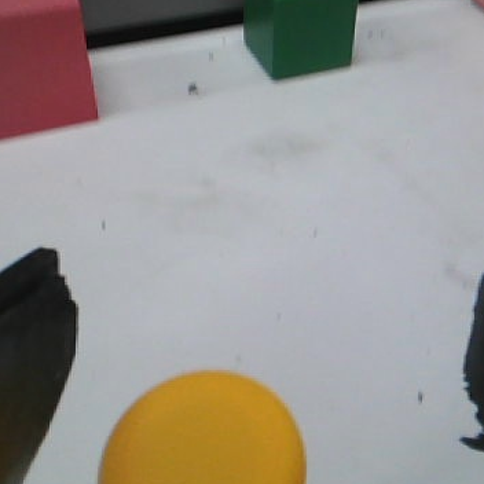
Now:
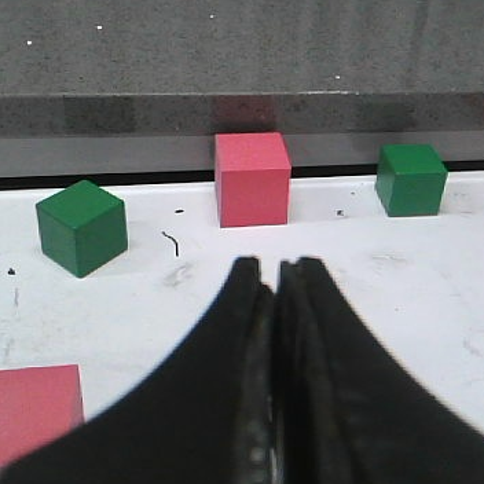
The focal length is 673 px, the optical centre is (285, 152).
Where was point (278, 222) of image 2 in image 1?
[81, 118]
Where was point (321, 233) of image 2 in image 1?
[163, 125]
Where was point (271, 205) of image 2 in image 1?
[58, 87]
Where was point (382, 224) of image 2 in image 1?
[266, 96]
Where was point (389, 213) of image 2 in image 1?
[275, 77]
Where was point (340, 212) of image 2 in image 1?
[193, 88]
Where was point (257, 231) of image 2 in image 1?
[44, 142]
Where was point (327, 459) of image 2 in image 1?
on the gripper
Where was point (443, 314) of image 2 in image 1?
[398, 223]
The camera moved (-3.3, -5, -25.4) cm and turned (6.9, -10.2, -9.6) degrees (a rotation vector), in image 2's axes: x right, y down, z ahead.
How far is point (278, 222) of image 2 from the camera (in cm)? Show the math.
Same point in image 1: (81, 118)
Lens distortion: small
Without the rotation = (81, 118) rotated by (-6.9, 10.2, 9.6) degrees = (208, 176)
Disparity in x = 208 - 278 = -70 px
Pixels from centre = 208 - 285 = -77 px
Depth = (focal length * move right - pixels from centre * move ahead) / disparity = (673 * (-3.3) - (-77) * (-25.4)) / (-70) = (-2220.9 - 1955.8) / (-70) = -4176.7 / (-70) = 59.7 cm
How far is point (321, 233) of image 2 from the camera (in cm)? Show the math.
Same point in image 1: (163, 125)
Lens distortion: small
Without the rotation = (163, 125) rotated by (-6.9, 10.2, 9.6) degrees = (283, 196)
Disparity in x = 283 - 321 = -38 px
Pixels from centre = 283 - 285 = -2 px
Depth = (focal length * move right - pixels from centre * move ahead) / disparity = (673 * (-3.3) - (-2) * (-25.4)) / (-38) = (-2220.9 - 50.8) / (-38) = -2271.7 / (-38) = 59.8 cm
